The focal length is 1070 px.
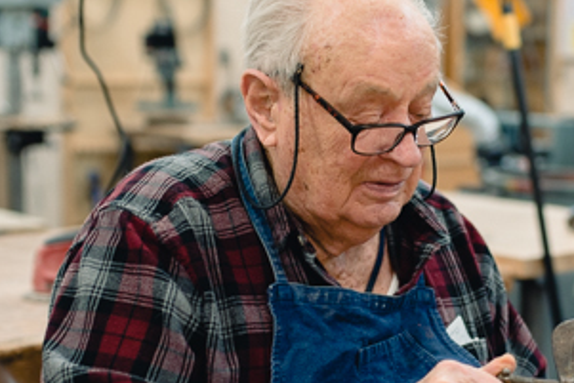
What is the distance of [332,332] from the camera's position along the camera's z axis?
1.34 metres

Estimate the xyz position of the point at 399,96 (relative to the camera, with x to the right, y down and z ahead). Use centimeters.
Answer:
(14, -12, 135)

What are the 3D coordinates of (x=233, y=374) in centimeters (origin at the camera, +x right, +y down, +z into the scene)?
(-6, 22, 128)

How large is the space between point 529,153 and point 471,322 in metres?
0.99

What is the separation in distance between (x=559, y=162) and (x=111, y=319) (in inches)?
178

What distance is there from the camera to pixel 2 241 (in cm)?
294

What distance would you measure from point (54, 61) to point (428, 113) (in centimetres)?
517

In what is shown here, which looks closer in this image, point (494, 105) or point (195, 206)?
point (195, 206)

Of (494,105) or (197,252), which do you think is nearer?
(197,252)

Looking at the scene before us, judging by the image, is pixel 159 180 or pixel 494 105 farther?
pixel 494 105

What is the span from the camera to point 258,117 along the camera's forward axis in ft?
4.75

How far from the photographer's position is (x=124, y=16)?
20.5ft

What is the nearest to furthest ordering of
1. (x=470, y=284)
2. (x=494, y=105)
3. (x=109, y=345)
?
1. (x=109, y=345)
2. (x=470, y=284)
3. (x=494, y=105)

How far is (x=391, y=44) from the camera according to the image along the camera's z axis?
1343 millimetres

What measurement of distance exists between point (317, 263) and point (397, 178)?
0.15m

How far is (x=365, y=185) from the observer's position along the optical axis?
1.38 metres

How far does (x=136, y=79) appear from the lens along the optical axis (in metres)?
6.23

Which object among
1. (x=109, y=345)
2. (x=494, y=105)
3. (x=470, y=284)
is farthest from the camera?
(x=494, y=105)

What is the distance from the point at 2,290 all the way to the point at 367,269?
1071 mm

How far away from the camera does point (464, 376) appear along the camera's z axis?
109 centimetres

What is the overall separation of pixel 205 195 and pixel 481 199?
7.32 ft

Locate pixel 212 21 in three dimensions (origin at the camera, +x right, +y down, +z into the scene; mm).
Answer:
(-420, -983, 6452)

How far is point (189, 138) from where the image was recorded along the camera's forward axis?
5.44m
